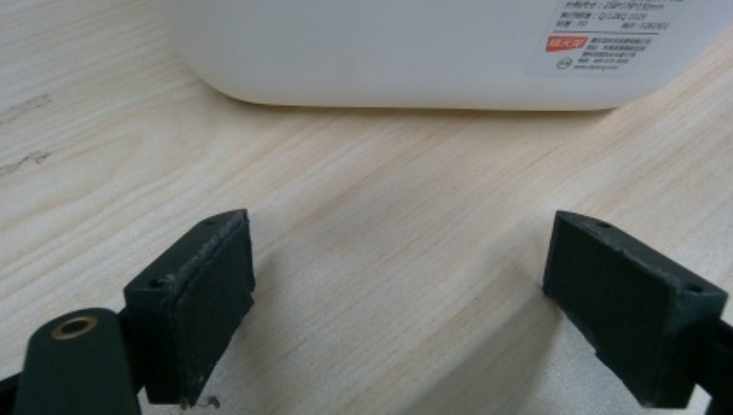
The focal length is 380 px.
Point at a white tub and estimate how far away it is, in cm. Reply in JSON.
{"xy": [415, 52], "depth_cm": 12.9}
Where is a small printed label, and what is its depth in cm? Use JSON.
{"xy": [605, 42], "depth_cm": 12.3}
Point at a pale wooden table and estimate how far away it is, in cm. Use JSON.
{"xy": [363, 199], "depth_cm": 15.0}
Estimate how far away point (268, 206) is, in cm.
14.8
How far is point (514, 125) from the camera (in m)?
0.166
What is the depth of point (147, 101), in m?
0.172
